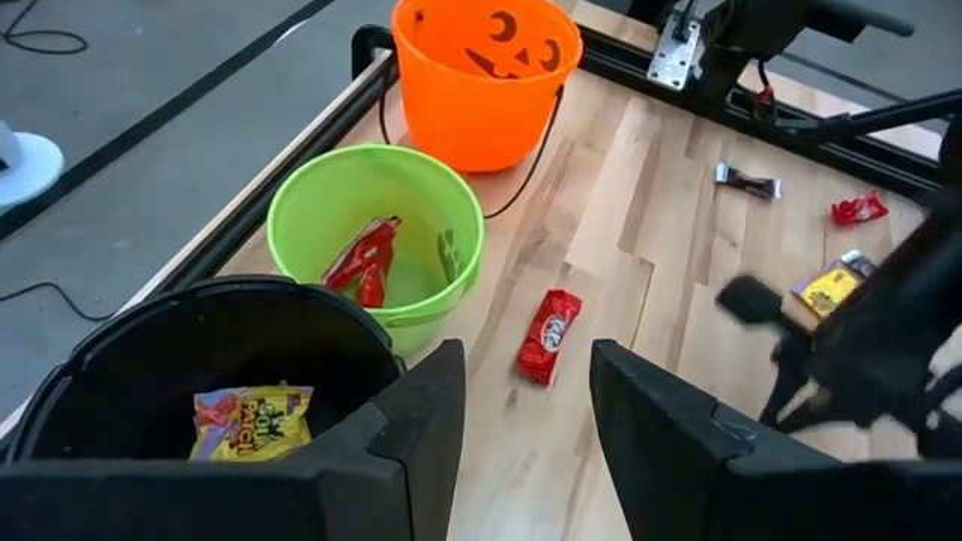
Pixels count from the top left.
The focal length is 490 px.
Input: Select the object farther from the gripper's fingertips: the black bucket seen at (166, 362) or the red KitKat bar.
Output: red KitKat bar
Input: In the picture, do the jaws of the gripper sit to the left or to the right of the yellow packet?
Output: right
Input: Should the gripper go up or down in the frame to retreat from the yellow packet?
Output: up
